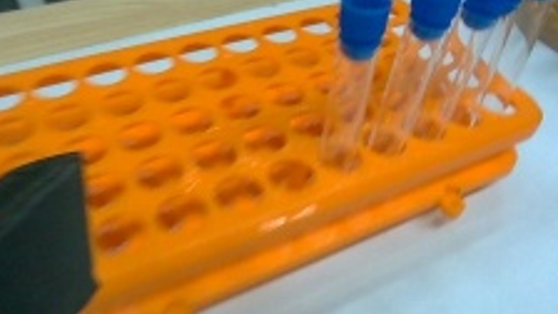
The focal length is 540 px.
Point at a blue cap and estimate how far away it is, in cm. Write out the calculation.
Position in the image: (364, 3)
Opposite edges: (340, 23), (387, 23)
Size in pixels = 387 - 340 = 47 px
True size ≈ 1.5 cm
Depth = focal length * true size / size in pixels = 540 * 1.5 / 47 = 17.2 cm
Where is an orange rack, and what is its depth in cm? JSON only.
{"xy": [185, 113], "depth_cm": 23.1}
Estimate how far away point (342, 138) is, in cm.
20.6
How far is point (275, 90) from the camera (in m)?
0.249
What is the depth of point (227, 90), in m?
0.242
